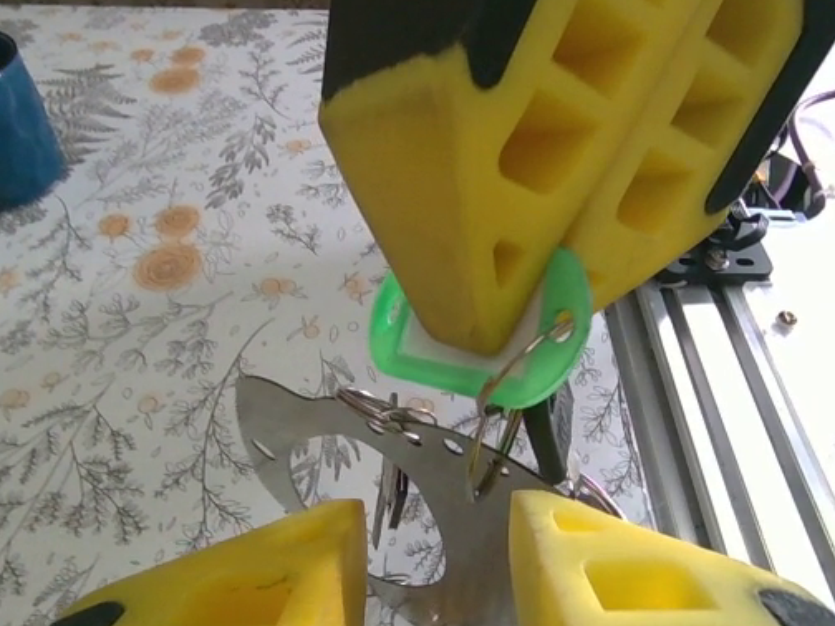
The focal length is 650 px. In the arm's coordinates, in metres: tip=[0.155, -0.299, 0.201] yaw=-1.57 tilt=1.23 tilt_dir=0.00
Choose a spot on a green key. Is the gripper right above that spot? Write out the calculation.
Green key: at (446, 370)
Spot straight below the gripper: below the image
Error right in the image: about 0.001 m
Error up in the image: about 0.015 m
Image right, in the arm's axes = (cos(yaw), sin(yaw)) = (cos(-1.57), sin(-1.57)) = (0.001, -1.000)
Image up, in the arm's axes = (-sin(yaw), cos(yaw)) = (1.000, 0.001)
Move = error right * image right + error up * image up = 0.001 * (0.001, -1.000) + 0.015 * (1.000, 0.001) = (0.015, -0.001) m
Target = tip + move = (0.155, -0.299) + (0.015, -0.001) = (0.170, -0.300) m
Length of the move = sqrt(0.015^2 + (-0.001)^2) = 0.015 m
Lined up (within 0.02 m)? 0.015 < 0.02, so yes
